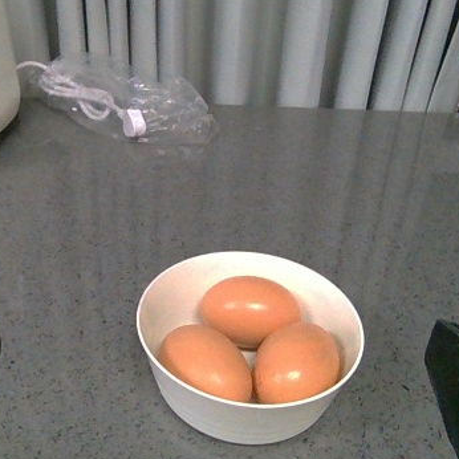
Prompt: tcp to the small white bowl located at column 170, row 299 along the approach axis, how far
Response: 16.9 cm

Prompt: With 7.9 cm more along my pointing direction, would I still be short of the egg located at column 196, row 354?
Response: yes

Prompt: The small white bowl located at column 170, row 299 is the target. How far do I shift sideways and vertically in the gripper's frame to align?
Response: 0.3 cm left; 12.8 cm down

